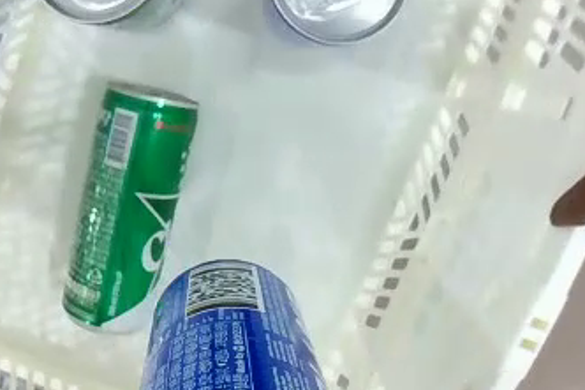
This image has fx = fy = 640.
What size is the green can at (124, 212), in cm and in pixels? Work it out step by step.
Physical span ≈ 13.0 cm
Edges: (97, 327), (154, 90)
Span in the image = √((154 - 97)² + (327 - 90)²) = 244 px
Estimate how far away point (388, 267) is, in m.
0.348
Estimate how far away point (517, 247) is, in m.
0.206
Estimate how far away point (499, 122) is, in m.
0.255
